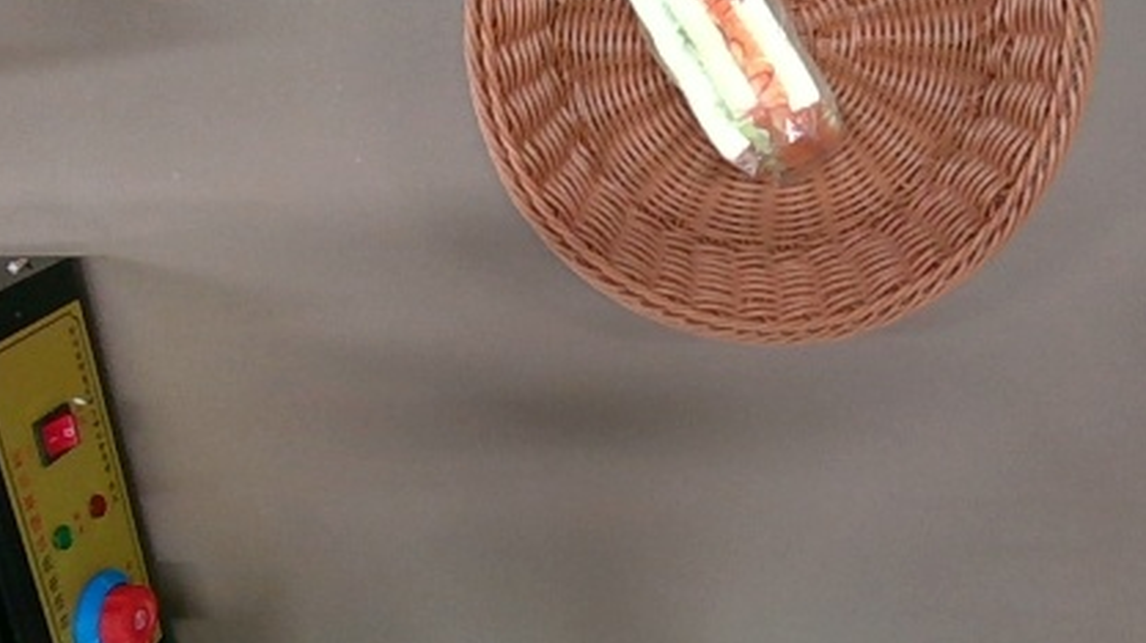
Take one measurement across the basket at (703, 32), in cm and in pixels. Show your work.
Physical size ≈ 29.1 cm
Edges: (468, 32), (1097, 32)
Size in the image = 1097 − 468 = 629 px
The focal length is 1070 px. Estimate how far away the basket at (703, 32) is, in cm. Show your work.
Distance from the camera = focal length × physical size / size in the image = 1070 × 29.1 / 629 = 49.5 cm
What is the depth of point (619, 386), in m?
0.63
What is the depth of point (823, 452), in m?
0.64
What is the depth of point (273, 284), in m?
0.61
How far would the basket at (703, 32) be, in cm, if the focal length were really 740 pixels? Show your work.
Distance from the camera = focal length × physical size / size in the image = 740 × 29.1 / 629 = 34.2 cm
